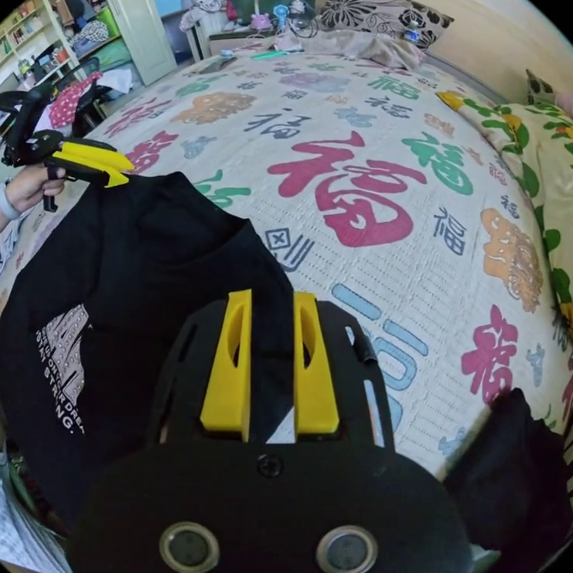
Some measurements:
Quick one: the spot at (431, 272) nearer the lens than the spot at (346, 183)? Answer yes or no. Yes.
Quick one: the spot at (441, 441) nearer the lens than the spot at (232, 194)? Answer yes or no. Yes.
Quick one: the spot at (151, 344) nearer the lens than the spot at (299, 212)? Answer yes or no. Yes.
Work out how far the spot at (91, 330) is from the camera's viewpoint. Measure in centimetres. About 20.6 centimetres from the camera.
